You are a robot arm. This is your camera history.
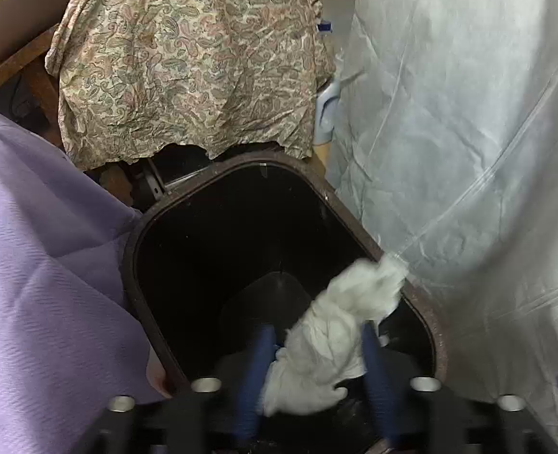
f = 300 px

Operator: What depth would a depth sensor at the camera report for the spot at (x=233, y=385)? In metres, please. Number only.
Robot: 0.079
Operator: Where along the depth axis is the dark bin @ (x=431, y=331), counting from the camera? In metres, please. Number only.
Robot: 0.209
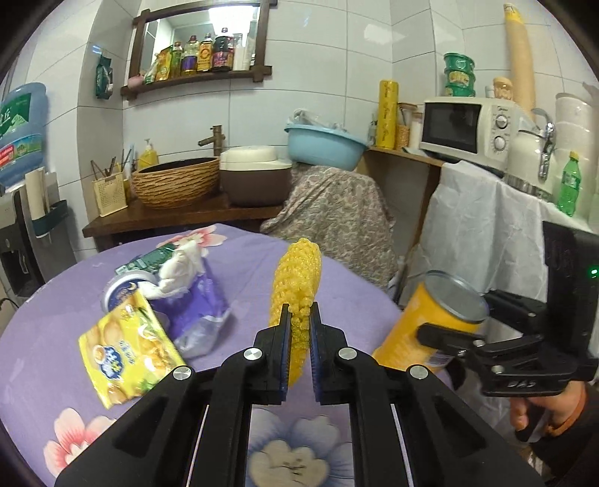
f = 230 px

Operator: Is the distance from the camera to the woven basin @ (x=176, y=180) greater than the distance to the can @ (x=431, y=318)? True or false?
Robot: true
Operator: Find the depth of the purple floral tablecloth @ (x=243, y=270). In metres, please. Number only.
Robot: 0.376
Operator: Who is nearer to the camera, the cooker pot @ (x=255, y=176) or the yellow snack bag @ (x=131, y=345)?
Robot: yellow snack bag
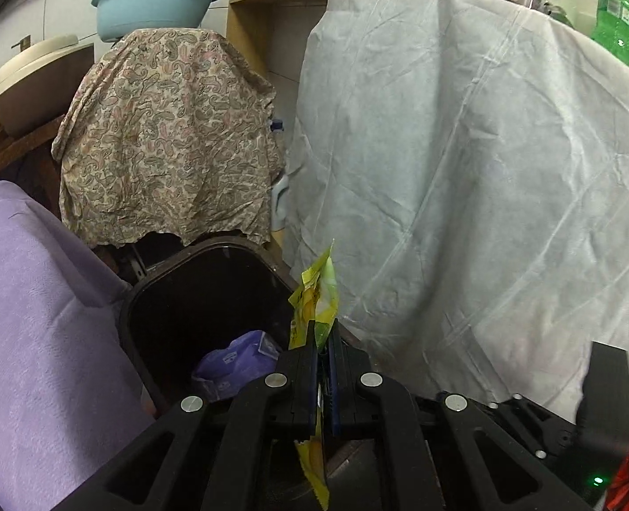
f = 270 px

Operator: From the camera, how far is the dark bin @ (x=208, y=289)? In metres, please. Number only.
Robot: 0.367
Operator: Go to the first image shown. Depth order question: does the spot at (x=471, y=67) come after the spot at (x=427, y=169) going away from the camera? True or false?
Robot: false
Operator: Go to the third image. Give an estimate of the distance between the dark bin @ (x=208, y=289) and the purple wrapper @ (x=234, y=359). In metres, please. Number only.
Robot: 0.130
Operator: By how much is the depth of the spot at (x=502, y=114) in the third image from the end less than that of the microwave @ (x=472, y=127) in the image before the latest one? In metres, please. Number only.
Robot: 0.309
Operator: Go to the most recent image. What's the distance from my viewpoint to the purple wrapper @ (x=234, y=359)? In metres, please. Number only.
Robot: 0.411
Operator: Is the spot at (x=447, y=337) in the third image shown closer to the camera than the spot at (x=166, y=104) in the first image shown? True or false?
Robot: true
